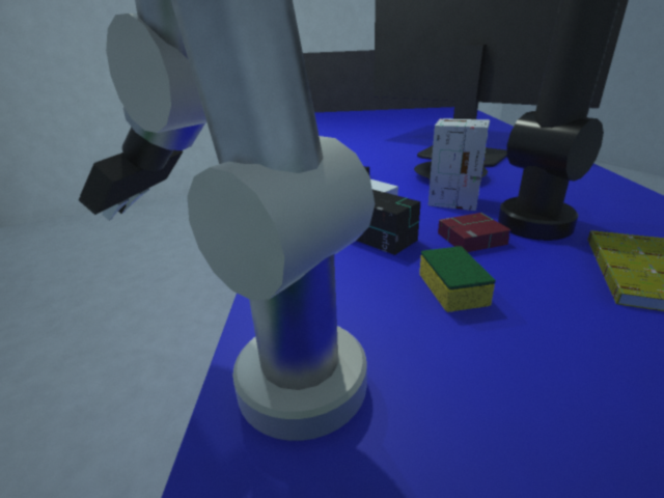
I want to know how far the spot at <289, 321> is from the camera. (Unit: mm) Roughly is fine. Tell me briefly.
The camera is 302 mm from the spot at <289, 321>.
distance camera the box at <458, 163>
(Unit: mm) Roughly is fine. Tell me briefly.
Close to 726 mm.
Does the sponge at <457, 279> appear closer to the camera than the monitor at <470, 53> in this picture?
Yes
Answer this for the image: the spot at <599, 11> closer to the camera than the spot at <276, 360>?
No
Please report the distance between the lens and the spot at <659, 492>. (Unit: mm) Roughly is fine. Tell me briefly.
Maybe 285 mm.
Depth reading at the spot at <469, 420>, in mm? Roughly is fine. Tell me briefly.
344 mm, roughly.
